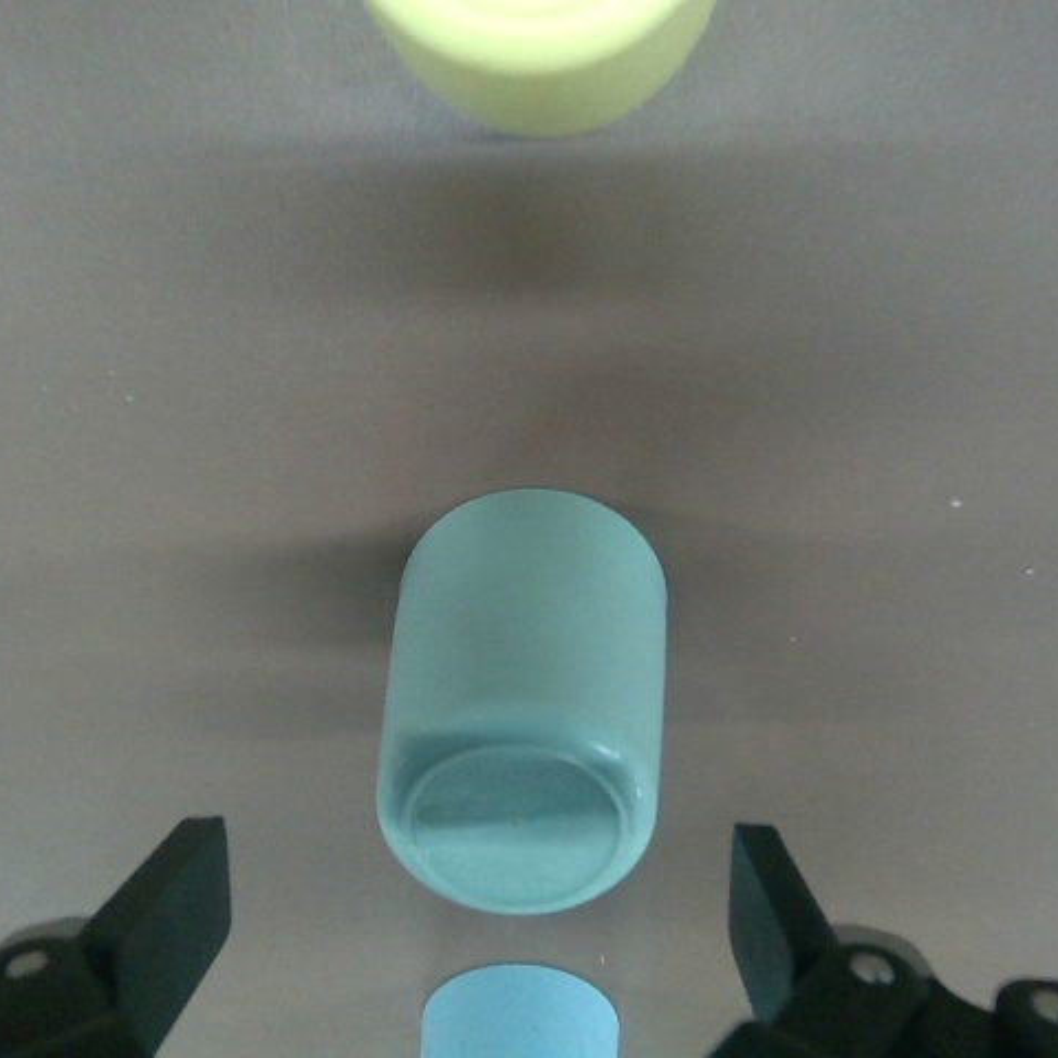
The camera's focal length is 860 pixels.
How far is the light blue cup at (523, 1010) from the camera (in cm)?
31.8
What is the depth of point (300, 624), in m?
0.246
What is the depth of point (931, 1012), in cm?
10.0
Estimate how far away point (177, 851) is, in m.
0.134
